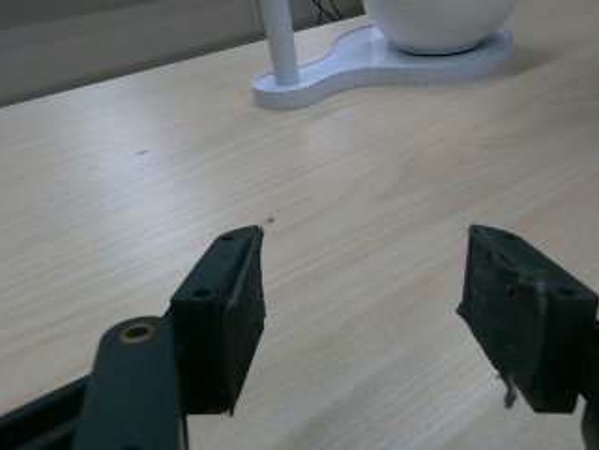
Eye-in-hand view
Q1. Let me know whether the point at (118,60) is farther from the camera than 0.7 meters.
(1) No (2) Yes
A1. (2) Yes

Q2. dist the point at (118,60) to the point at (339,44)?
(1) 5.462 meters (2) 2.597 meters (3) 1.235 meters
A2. (3) 1.235 meters

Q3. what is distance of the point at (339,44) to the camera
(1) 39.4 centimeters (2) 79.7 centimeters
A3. (1) 39.4 centimeters

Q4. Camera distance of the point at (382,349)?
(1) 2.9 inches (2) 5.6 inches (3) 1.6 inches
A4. (2) 5.6 inches

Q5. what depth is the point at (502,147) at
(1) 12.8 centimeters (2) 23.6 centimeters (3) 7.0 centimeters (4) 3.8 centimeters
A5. (2) 23.6 centimeters

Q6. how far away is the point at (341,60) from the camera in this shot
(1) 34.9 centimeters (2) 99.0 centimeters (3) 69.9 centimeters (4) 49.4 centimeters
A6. (1) 34.9 centimeters

